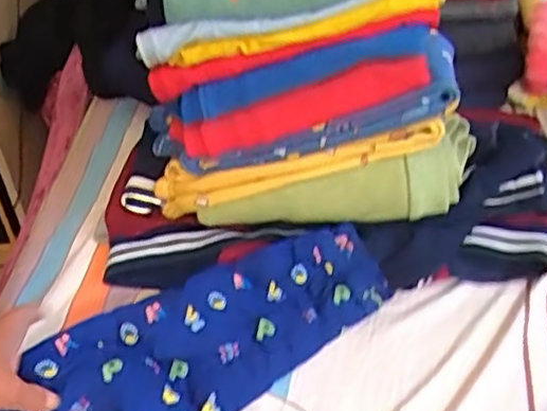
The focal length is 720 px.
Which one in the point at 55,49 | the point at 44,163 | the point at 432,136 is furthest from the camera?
the point at 55,49

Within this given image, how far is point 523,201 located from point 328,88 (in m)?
0.22

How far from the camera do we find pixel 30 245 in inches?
31.92

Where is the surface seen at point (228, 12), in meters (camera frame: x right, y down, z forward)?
(-0.040, -0.167, 0.627)

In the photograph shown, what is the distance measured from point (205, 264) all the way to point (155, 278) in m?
0.05

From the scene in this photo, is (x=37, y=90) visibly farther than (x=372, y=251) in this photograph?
Yes

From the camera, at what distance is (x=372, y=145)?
2.187ft

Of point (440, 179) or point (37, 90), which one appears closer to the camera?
point (440, 179)

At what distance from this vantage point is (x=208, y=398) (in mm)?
564

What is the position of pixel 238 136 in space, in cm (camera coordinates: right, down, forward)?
(-3.3, -6.5, 67.5)

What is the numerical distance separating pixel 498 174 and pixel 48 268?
0.47 m

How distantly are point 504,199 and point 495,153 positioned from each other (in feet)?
0.17

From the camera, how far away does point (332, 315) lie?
0.62 m

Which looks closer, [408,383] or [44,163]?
[408,383]

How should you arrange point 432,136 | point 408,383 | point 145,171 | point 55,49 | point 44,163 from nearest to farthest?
point 408,383 < point 432,136 < point 145,171 < point 44,163 < point 55,49

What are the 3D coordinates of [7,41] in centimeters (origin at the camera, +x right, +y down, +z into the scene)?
(-40.9, -25.1, 110.1)

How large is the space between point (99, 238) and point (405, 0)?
37.6 cm

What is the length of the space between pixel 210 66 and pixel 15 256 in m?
0.35

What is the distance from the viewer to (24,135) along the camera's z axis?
3.763 ft

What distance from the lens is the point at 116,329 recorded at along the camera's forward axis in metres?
0.59

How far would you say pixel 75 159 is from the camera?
91.6 centimetres

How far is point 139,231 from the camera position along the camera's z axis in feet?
2.39

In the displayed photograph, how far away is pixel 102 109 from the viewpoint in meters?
0.96
